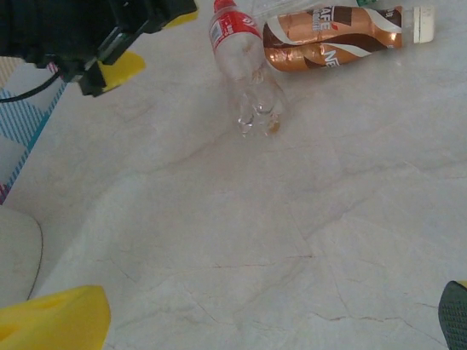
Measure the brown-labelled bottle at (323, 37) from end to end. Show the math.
Real size: about 16.0 cm
Edge pixels: (264, 47), (433, 19)
Apparent size = sqrt((433 - 264)^2 + (47 - 19)^2) = 171 px
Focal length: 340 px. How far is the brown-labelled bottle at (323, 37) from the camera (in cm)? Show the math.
Depth = focal length * real size / apparent size = 340 * 16.0 / 171 = 31.8 cm
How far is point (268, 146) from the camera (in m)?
0.363
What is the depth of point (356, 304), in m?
0.254
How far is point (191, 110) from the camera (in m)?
0.457
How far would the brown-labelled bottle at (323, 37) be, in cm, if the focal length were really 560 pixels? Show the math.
Depth = focal length * real size / apparent size = 560 * 16.0 / 171 = 52.4 cm
